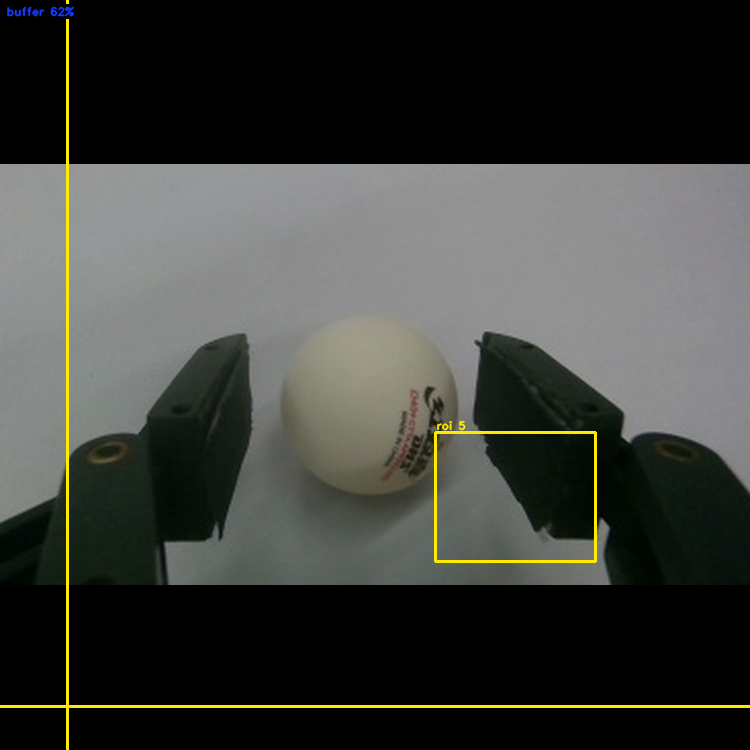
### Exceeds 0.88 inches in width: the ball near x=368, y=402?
Yep

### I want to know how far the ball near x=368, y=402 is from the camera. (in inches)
3.4 inches

